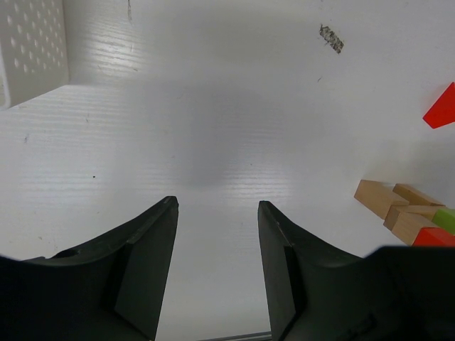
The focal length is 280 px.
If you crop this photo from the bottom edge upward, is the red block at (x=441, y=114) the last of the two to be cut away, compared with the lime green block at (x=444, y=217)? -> Yes
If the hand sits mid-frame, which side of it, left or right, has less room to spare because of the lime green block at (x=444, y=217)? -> Right
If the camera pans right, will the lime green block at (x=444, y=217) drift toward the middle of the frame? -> Yes
